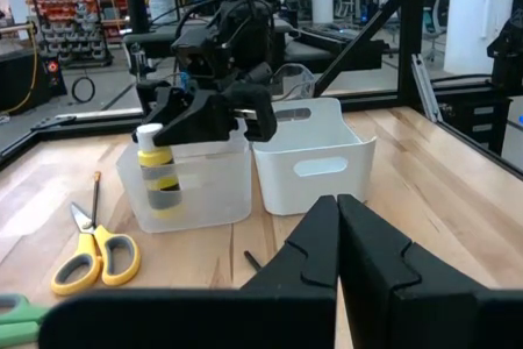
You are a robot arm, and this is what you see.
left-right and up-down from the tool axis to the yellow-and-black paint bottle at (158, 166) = left: 15.8 cm / down: 9.7 cm
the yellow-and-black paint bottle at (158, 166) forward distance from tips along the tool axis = 25.3 cm
